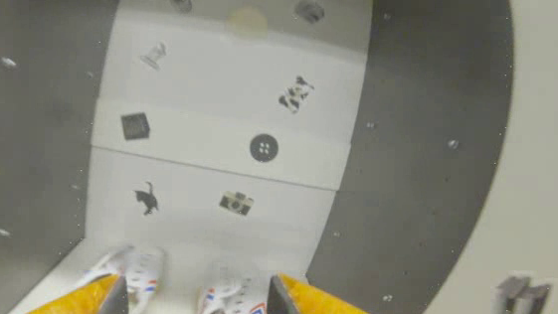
Kindly provide the distance between the shoe cabinet at [29, 91] and the point at [29, 81]. Roughly is fine. -> 1 cm
Give the 3D distance separating the point at [383, 54] and the point at [456, 82]. Roughly is fine. -> 15 cm
I want the one farther from the camera, the shoe cabinet at [29, 91] or the point at [456, 82]. -> the point at [456, 82]
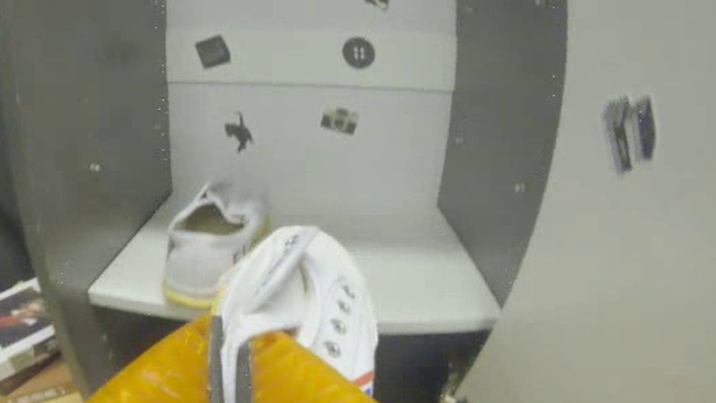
Kindly provide the distance between the grey shoe cabinet at [79, 56] and the point at [42, 390]. Roughly is fine. -> 58 cm
Give the 3D distance separating the point at [418, 18] and the point at [430, 204]. Roughly is fine. -> 26 cm
I want the one farther from the camera, the grey shoe cabinet at [79, 56] or the point at [418, 18]. -> the point at [418, 18]
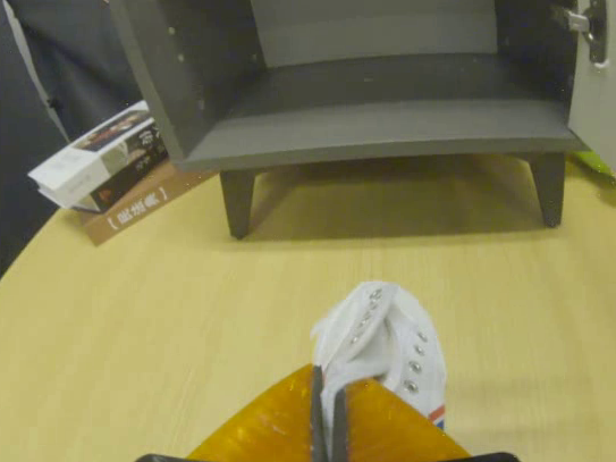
Kindly provide the distance between the brown book at [137, 209] and the wooden floor at [128, 309]. Roughly is fine. -> 19 cm
Give the 3D distance separating the point at [132, 169] and the grey shoe cabinet at [366, 133]. Roughly is fine. -> 35 cm
I want the one farther from the camera, the wooden floor at [128, 309] or the grey shoe cabinet at [366, 133]. -> the wooden floor
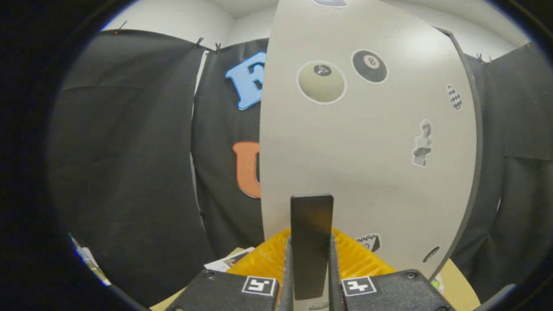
Kindly provide the distance between the shoe cabinet door at [370, 141] and the point at [178, 241]. Roughly is fine. -> 106 cm
Give the 3D distance separating the point at [366, 149] and the point at [207, 106]. Roughly is fine. -> 96 cm
I want the one farther from the camera, the shoe cabinet door at [370, 141] or the point at [167, 199]. -> the point at [167, 199]
